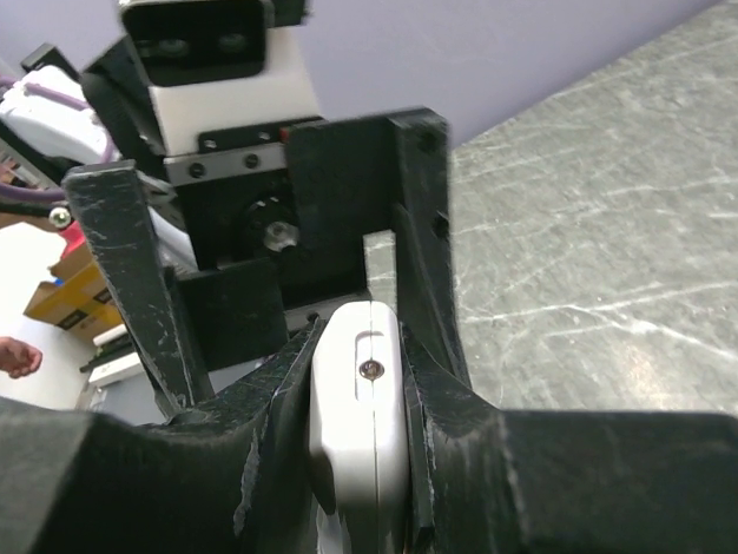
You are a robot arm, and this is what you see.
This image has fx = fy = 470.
Query: Depth of the point at (x=362, y=138) from the viewer? Reply in plain English.
Result: 6.9 inches.
Query: Between the point at (x=264, y=520) and the point at (x=634, y=226), what's the distance? Reply in plain English.
Result: ~18.9 inches
Query: Are the camera and the point at (x=264, y=520) separated by more than 6.9 inches?
Result: no
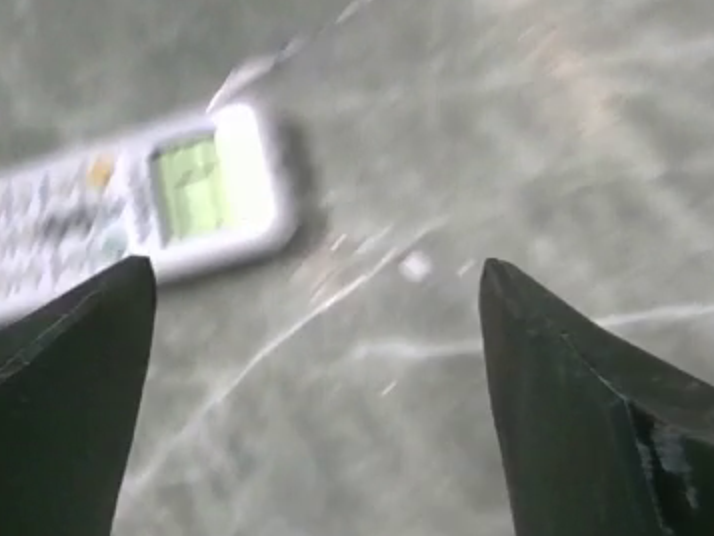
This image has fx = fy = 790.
Query: Depth of the point at (x=479, y=347) from the viewer? Reply in plain English.
Result: 9.4 inches.
Query: Between the point at (x=701, y=487) and the point at (x=659, y=97), what's the distance? Reply in plain English.
Result: ~7.6 inches
Query: Are the camera and the point at (x=595, y=505) separated by more than 7 inches?
Result: no
